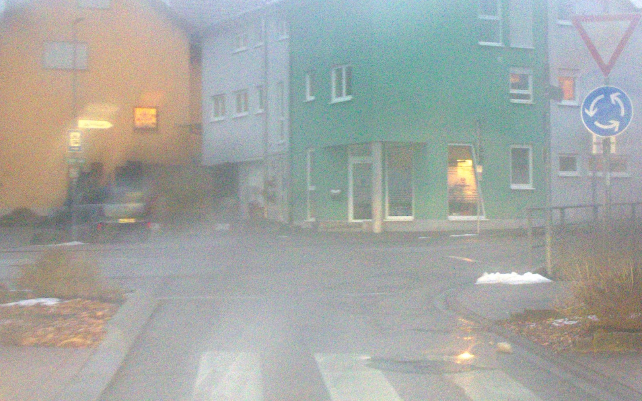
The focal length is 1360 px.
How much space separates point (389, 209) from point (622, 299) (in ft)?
97.2

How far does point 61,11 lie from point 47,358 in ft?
159

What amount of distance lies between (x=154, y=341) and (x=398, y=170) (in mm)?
32196

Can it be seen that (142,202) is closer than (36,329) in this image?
No

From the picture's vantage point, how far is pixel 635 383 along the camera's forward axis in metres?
10.4

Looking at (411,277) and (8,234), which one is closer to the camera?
(411,277)

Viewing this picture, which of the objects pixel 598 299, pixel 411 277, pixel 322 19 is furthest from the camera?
pixel 322 19

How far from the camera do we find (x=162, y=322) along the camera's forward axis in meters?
14.7

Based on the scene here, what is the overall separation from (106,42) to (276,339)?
47088mm

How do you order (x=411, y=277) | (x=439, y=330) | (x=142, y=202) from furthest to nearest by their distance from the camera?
(x=142, y=202)
(x=411, y=277)
(x=439, y=330)

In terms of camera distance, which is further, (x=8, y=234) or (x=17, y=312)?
(x=8, y=234)

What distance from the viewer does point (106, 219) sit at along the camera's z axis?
39178mm

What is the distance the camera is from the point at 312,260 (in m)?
28.2

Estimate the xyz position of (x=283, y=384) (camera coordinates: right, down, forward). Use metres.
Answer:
(-0.29, 1.42, 10.63)

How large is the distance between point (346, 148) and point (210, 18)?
21240mm

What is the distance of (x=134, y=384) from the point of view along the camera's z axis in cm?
1048

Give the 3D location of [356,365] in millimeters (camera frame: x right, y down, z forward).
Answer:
(304, 1410, 11722)

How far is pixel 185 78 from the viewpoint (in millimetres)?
60576

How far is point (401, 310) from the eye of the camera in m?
17.1

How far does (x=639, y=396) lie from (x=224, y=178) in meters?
37.3

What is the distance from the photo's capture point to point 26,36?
5782 cm

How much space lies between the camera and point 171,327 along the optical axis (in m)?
14.5

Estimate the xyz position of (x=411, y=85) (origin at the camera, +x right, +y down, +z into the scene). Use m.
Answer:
(2.90, -3.66, 43.43)
